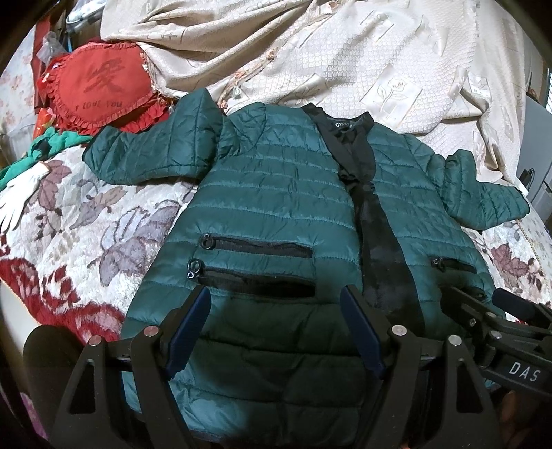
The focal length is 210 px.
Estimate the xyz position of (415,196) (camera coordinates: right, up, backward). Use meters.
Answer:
(0.255, 0.066, -0.324)

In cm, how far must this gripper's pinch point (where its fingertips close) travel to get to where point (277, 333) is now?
4.5

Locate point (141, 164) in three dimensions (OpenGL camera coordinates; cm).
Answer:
(-23.4, 11.7, -30.3)

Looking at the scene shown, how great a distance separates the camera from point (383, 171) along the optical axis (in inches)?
14.16

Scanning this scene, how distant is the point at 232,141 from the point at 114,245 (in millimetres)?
246

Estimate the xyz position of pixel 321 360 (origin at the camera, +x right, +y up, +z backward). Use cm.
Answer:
(3.4, -9.6, -13.6)

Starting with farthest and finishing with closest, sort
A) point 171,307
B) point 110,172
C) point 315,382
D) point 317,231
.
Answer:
point 110,172 → point 317,231 → point 171,307 → point 315,382

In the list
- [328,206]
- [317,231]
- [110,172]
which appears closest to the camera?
[317,231]

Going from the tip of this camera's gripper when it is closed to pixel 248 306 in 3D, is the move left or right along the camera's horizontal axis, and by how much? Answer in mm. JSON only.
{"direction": "left", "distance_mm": 22}

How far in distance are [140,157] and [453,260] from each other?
1.717 feet

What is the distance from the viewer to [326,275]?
18.8 cm

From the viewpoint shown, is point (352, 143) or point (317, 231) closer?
point (317, 231)

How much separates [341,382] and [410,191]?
0.344m

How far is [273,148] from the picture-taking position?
36.4cm

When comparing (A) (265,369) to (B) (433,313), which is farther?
(B) (433,313)

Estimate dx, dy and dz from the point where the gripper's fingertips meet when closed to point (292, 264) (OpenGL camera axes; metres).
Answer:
(0.015, 0.005, -0.066)

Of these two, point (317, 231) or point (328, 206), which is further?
point (328, 206)

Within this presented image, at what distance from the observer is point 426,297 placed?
0.175m

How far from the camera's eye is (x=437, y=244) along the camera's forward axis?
230mm

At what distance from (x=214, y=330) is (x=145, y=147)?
13.29 inches

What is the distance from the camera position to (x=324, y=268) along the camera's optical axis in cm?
19.2

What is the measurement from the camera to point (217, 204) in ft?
0.806

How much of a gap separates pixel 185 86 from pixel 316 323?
0.575m

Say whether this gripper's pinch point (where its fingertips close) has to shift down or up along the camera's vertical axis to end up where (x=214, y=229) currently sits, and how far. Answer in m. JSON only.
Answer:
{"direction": "up", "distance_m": 0.038}

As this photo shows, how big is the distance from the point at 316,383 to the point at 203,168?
299 millimetres

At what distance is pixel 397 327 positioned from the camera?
0.071 m

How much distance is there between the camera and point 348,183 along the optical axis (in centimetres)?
32.0
